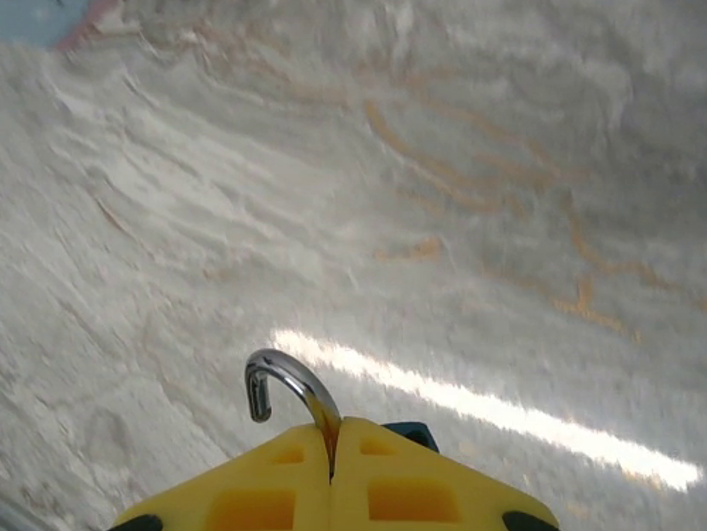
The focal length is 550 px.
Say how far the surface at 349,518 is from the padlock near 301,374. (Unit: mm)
33 mm
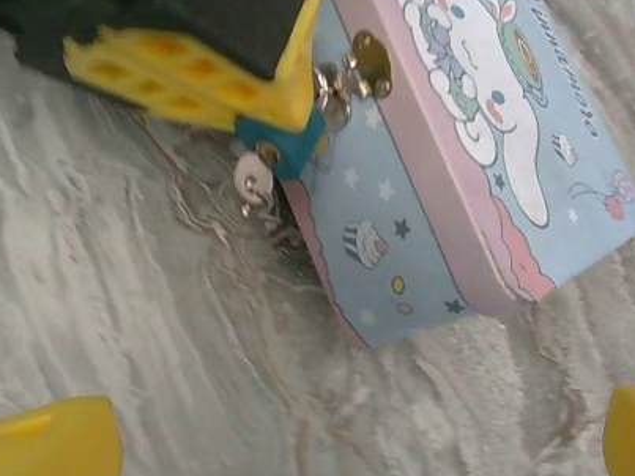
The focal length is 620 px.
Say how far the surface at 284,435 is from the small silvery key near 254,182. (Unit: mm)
105 mm
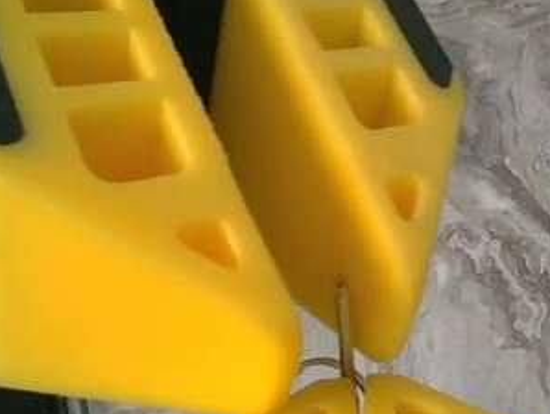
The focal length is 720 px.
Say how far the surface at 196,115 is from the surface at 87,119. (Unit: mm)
12 mm
